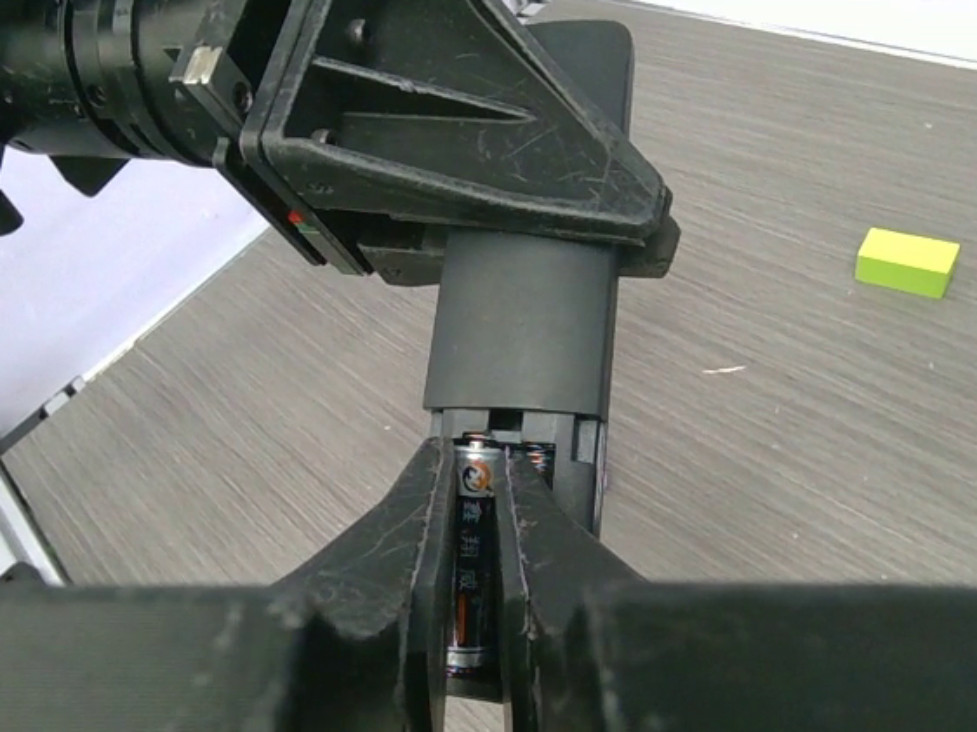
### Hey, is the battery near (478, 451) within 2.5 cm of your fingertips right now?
yes

